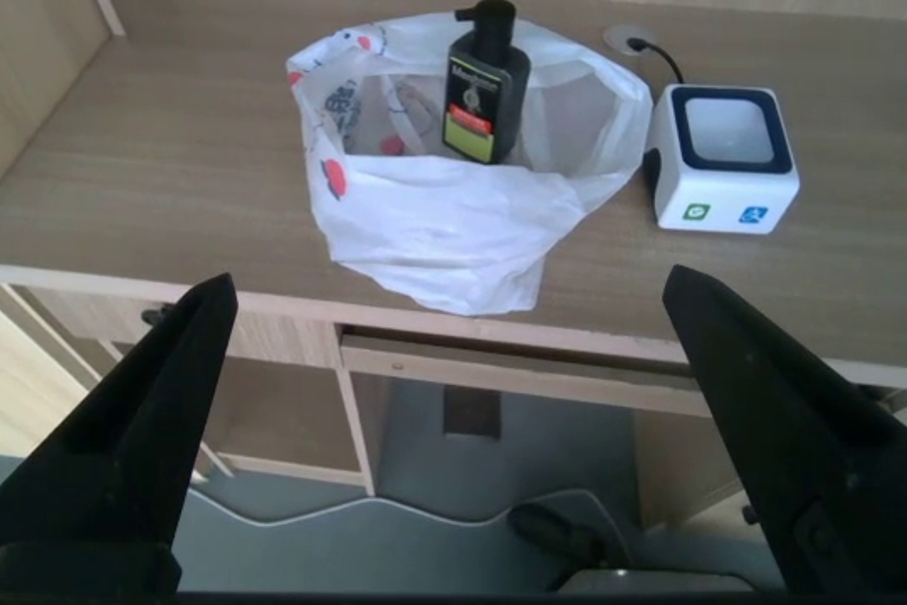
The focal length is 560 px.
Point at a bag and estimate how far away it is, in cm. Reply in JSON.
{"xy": [442, 224], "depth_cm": 36.2}
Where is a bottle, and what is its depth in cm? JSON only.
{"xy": [487, 61], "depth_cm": 41.8}
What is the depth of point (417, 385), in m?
1.132
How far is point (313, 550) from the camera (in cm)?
97.5
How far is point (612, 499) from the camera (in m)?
1.004
